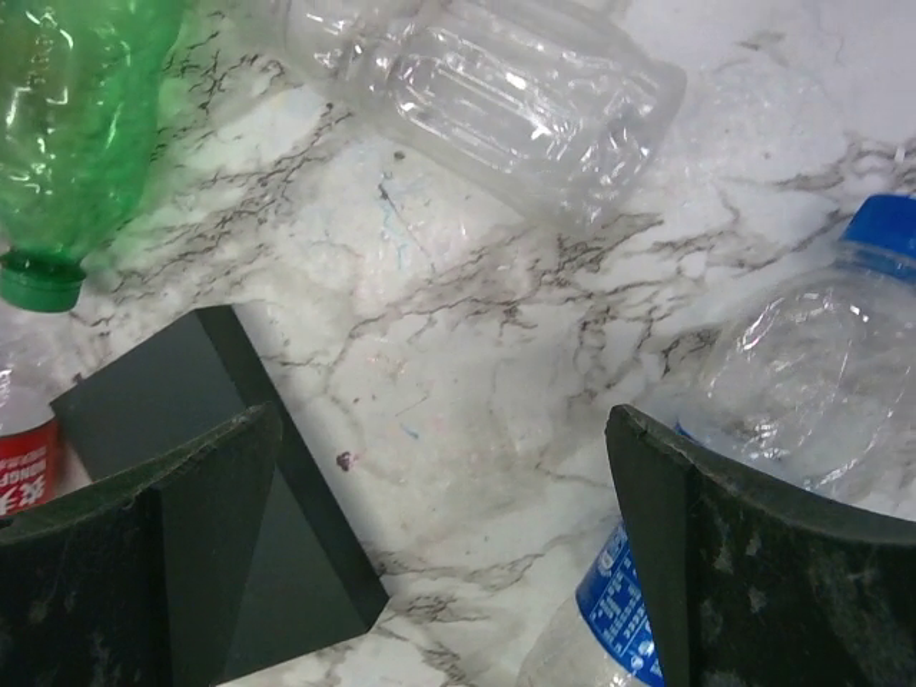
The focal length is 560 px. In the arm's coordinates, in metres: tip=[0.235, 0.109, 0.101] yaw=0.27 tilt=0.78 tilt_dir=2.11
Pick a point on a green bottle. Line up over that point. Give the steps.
Green bottle: pixel (80, 60)
Going straight down, the gripper lands at: (503, 369)
Gap right in the picture ~ -0.145 m
Gap up in the picture ~ 0.119 m
Picture right, in the arm's axes = (cos(yaw), sin(yaw)) = (cos(0.27), sin(0.27)) = (0.964, 0.267)
Picture up, in the arm's axes = (-sin(yaw), cos(yaw)) = (-0.267, 0.964)
Move = gap right * picture right + gap up * picture up = -0.145 * (0.964, 0.267) + 0.119 * (-0.267, 0.964) = (-0.172, 0.076) m
New position = tip + move = (0.235, 0.109) + (-0.172, 0.076) = (0.063, 0.185) m
Distance to move = sqrt((-0.172)**2 + 0.076**2) = 0.188 m
Lined up before moving (within 0.02 m)? 0.188 >= 0.02, so no
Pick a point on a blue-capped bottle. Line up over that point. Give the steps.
Blue-capped bottle: pixel (803, 392)
Going straight down, the gripper lands at: (503, 369)
Gap right in the picture ~ 0.113 m
Gap up in the picture ~ -0.006 m
Picture right, in the arm's axes = (cos(yaw), sin(yaw)) = (cos(0.27), sin(0.27)) = (0.964, 0.267)
Picture up, in the arm's axes = (-sin(yaw), cos(yaw)) = (-0.267, 0.964)
Move = gap right * picture right + gap up * picture up = 0.113 * (0.964, 0.267) + (-0.006) * (-0.267, 0.964) = (0.111, 0.024) m
New position = tip + move = (0.235, 0.109) + (0.111, 0.024) = (0.346, 0.133) m
Distance to move = sqrt(0.111**2 + 0.024**2) = 0.114 m
Lined up before moving (within 0.02 m)? 0.114 >= 0.02, so no
